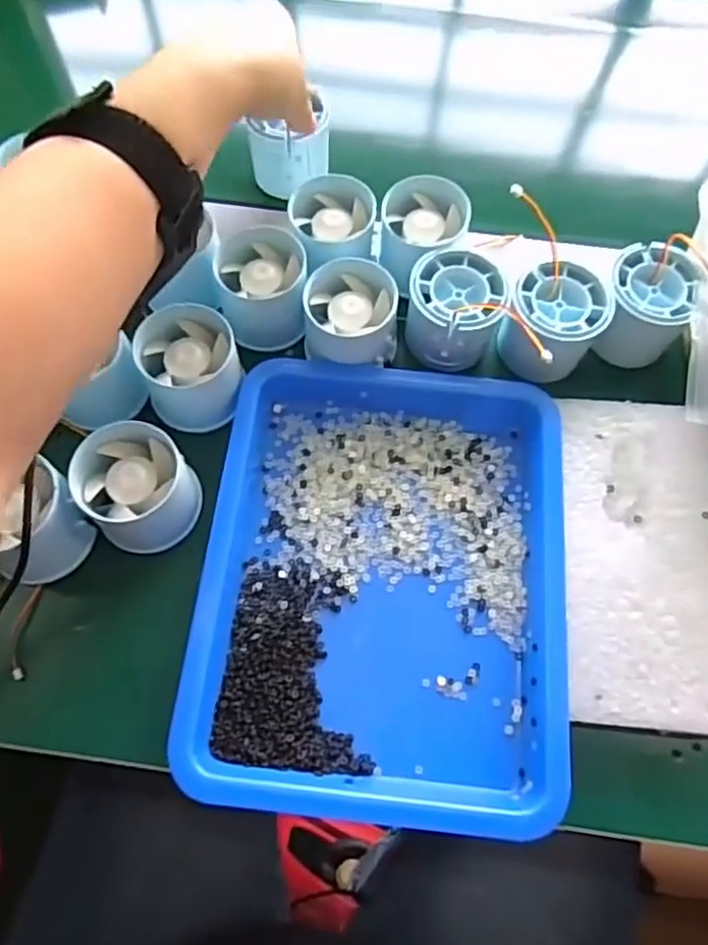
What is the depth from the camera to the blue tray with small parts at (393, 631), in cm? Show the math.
Edges: (378, 369), (378, 826)
Real size across the line of sight ≈ 23.1 cm
Size in pixels = 826 − 369 = 457 px
Focal length ≈ 660 px
Depth = focal length × real size / size in pixels = 660 × 23.1 / 457 = 33.4 cm
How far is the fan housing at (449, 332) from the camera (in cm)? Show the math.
Edges: (456, 249), (456, 373)
Real size across the line of sight ≈ 7.2 cm
Size in pixels = 373 − 249 = 124 px
Depth = focal length × real size / size in pixels = 660 × 7.2 / 124 = 38.3 cm
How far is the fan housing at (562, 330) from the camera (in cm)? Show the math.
Edges: (590, 271), (511, 373)
Real size across the line of sight ≈ 7.5 cm
Size in pixels = √((590 − 511)² + (373 − 271)²) = 129 px
Depth = focal length × real size / size in pixels = 660 × 7.5 / 129 = 38.4 cm
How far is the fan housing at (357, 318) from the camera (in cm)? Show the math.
Edges: (350, 257), (350, 365)
Real size across the line of sight ≈ 6.2 cm
Size in pixels = 365 − 257 = 108 px
Depth = focal length × real size / size in pixels = 660 × 6.2 / 108 = 37.9 cm
